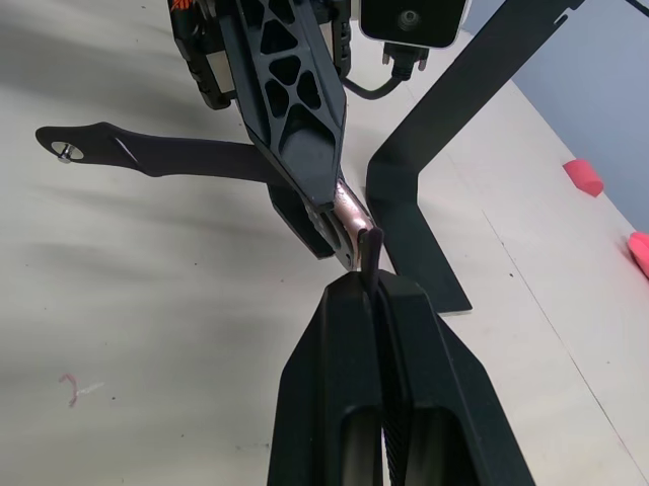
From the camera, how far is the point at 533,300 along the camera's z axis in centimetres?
32.5

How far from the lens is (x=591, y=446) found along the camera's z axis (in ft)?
0.828

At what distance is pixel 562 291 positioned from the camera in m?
0.360

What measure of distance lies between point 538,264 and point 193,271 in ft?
1.045

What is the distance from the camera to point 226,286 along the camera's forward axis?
0.187 m

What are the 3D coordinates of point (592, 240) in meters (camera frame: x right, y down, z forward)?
(0.324, -0.003, 0.479)

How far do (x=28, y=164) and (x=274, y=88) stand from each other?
13.5 centimetres

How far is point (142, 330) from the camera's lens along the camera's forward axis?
156 millimetres

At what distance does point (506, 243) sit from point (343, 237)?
0.996 feet

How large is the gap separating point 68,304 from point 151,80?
0.515 feet

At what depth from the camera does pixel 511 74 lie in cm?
22.8

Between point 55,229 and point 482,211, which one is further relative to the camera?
point 482,211

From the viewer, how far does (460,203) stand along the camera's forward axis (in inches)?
14.18

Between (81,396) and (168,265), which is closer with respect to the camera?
(81,396)

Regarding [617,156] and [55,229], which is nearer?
[55,229]

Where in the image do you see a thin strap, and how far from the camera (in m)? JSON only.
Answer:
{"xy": [370, 253], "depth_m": 0.085}

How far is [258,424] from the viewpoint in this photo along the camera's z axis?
158 millimetres

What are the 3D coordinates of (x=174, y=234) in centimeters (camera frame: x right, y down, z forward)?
(-7.1, -0.4, 18.9)
